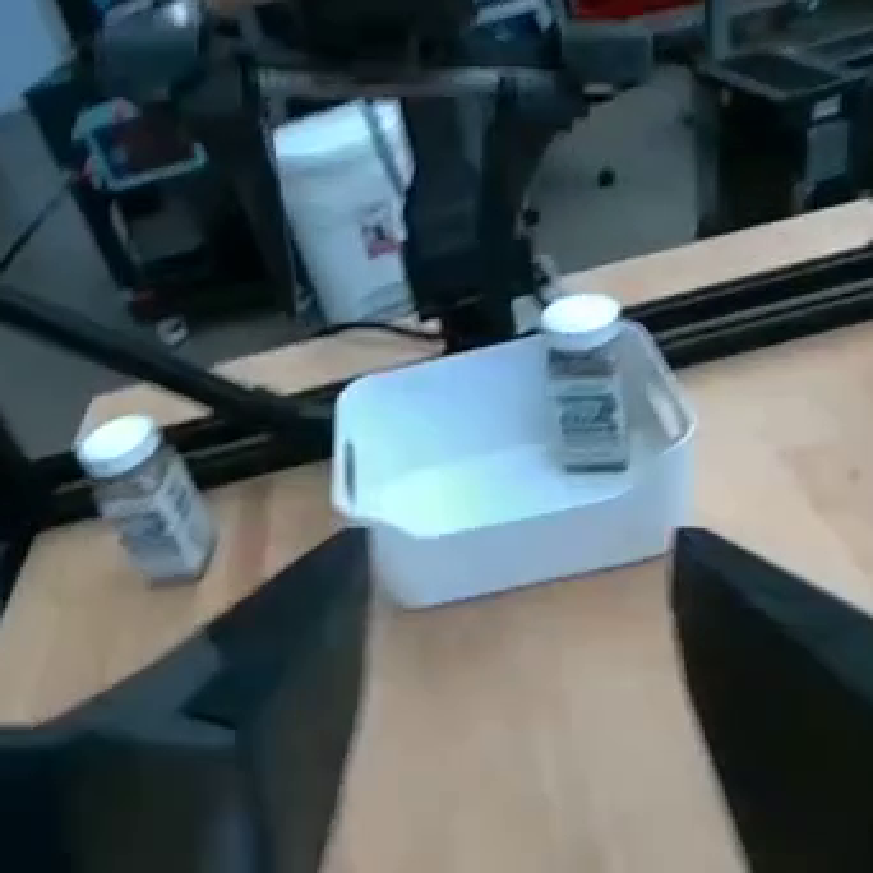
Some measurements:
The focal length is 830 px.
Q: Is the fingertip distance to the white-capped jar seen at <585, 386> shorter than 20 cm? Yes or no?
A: no
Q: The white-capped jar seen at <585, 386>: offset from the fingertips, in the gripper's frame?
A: 7.2 cm to the right / 9.8 cm down / 36.8 cm forward
